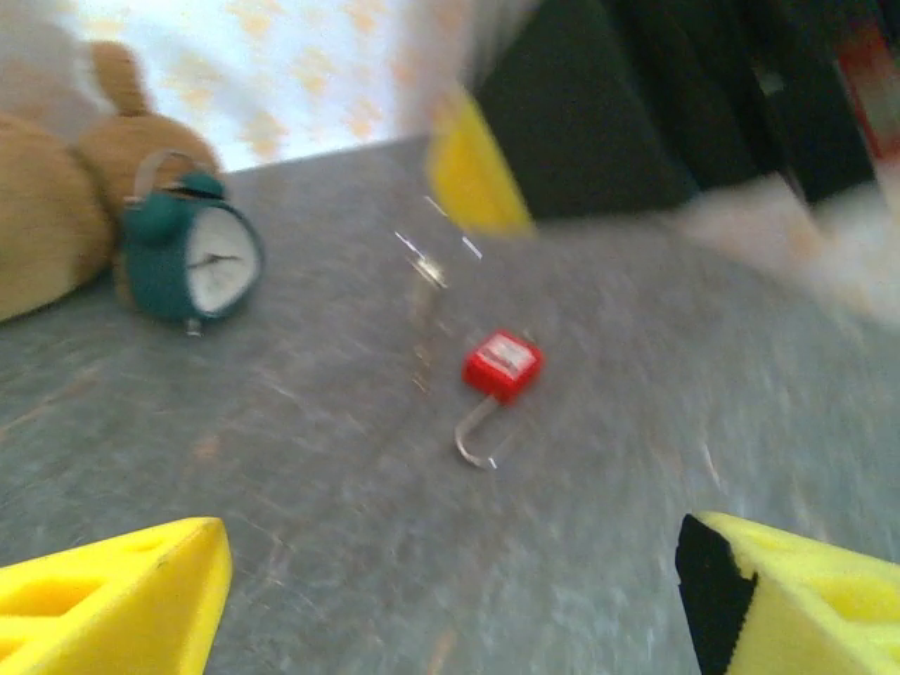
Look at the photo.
If a robot asked for the item further right, in the camera's view, chose wrongly, which did it take, the alarm clock or the red padlock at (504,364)?
Options: the alarm clock | the red padlock
Answer: the alarm clock
To help a person at the camera spot the alarm clock, should I tell them it's right or left of the red padlock?
Options: right | left
Answer: left
Treating the picture as a map oriented with south at the top, which is further south: the red padlock or the alarm clock?
Options: the alarm clock | the red padlock
Answer: the alarm clock
